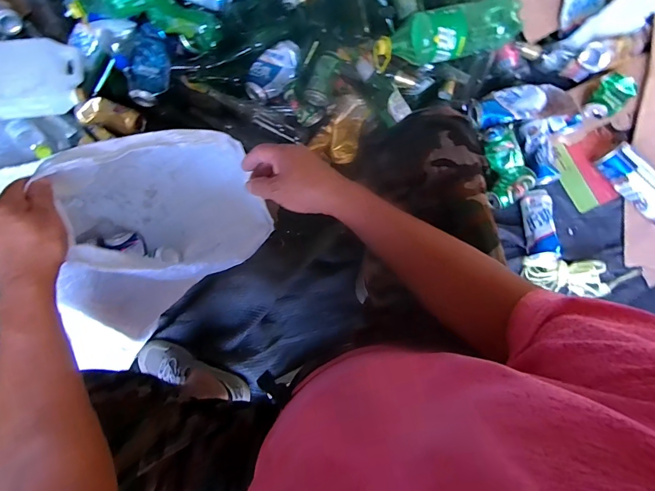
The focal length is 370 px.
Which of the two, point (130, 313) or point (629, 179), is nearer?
point (130, 313)

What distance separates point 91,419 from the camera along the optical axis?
0.341m

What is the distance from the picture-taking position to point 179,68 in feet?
3.073

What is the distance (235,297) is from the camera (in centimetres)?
85.0

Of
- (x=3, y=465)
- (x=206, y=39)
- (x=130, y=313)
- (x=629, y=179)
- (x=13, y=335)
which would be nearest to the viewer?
(x=3, y=465)

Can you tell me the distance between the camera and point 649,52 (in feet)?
3.271

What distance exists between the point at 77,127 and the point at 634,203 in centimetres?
139.6

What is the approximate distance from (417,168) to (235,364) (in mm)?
621

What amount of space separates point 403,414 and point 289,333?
1.999 feet

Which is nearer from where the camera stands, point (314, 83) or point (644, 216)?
point (314, 83)

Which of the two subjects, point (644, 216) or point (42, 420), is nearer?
point (42, 420)

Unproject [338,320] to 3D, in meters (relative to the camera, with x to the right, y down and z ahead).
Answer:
(0.021, 0.185, 0.920)

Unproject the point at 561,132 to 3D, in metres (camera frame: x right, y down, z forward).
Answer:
(0.572, -0.279, 0.976)

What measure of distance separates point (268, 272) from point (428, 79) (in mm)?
621

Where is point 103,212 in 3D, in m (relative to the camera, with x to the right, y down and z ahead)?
(-0.499, -0.073, 0.791)

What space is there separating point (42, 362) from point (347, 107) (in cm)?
76.8

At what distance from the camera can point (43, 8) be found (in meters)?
0.942

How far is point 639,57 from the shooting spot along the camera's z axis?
38.67 inches

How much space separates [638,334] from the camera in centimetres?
31.4

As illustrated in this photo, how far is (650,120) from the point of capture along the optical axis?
1.007 meters

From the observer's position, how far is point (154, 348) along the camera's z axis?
2.695 ft

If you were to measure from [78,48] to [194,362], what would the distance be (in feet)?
2.677

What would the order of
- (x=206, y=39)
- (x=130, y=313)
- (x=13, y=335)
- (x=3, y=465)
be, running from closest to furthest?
(x=3, y=465), (x=13, y=335), (x=130, y=313), (x=206, y=39)
